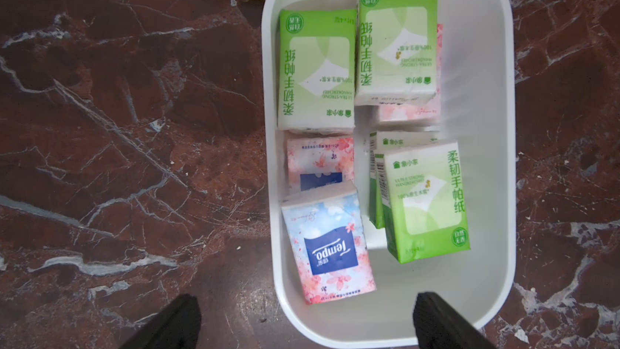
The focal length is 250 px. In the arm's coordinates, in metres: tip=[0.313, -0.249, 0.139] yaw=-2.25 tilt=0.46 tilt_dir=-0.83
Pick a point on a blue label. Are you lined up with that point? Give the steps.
Blue label: at (331, 248)
Going straight down, the gripper lands at: (298, 243)
Offset right in the picture ≈ 0.022 m
Offset up in the picture ≈ -0.004 m
Picture right, in the arm's axes = (cos(yaw), sin(yaw)) = (cos(-2.25), sin(-2.25)) = (-0.628, -0.778)
Picture up, in the arm's axes = (-sin(yaw), cos(yaw)) = (0.778, -0.628)
Move = offset right · picture right + offset up · picture up = 0.022 · (-0.628, -0.778) + (-0.004) · (0.778, -0.628) = (-0.017, -0.015) m
New position = tip + move = (0.313, -0.249) + (-0.017, -0.015) = (0.296, -0.264) m
Distance to move = √((-0.017)² + (-0.015)²) = 0.023 m
Lined up (within 0.02 m)? 0.023 ≥ 0.02, so no
